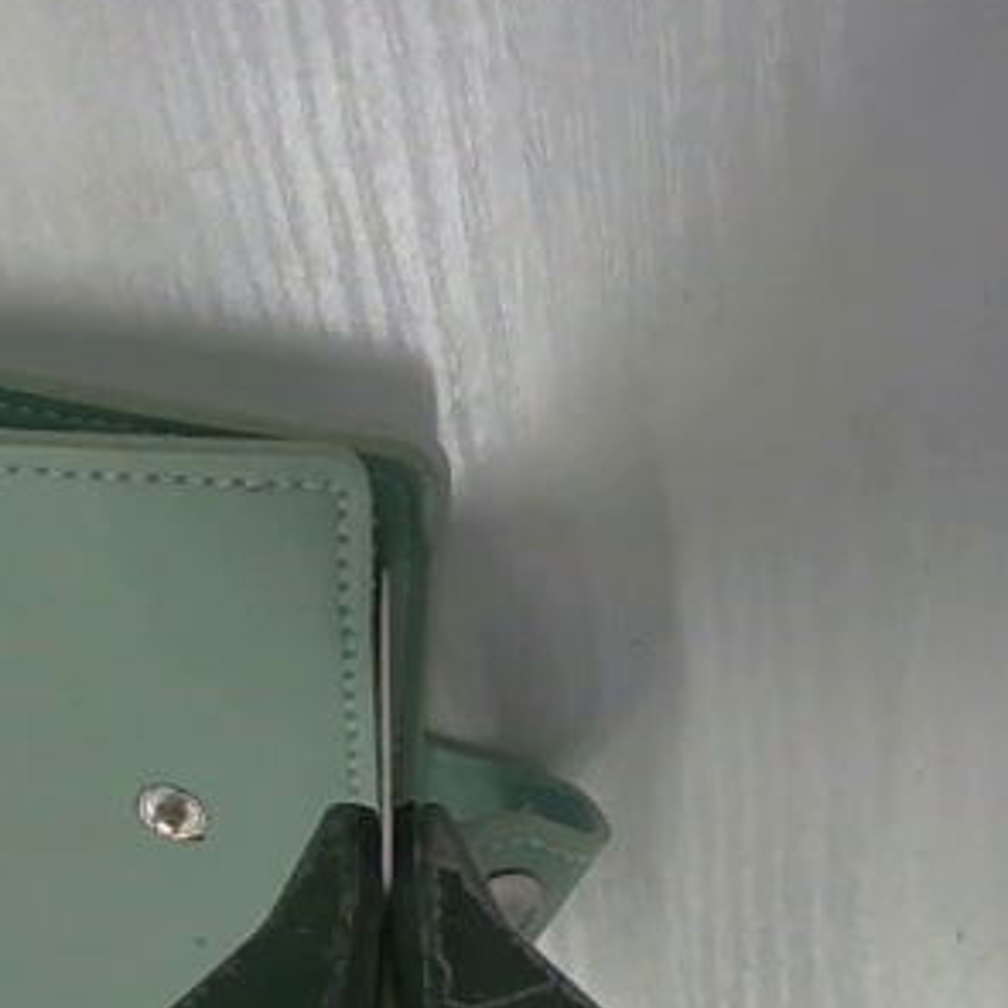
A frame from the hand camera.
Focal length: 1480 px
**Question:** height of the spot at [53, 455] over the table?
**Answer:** 0.6 inches

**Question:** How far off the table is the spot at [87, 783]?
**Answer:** 0.7 inches

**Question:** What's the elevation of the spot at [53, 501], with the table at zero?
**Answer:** 0.7 inches

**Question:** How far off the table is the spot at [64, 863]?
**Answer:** 0.7 inches

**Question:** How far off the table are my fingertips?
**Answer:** 1.4 inches

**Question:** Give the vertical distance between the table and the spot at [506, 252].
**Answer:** 0.0 inches

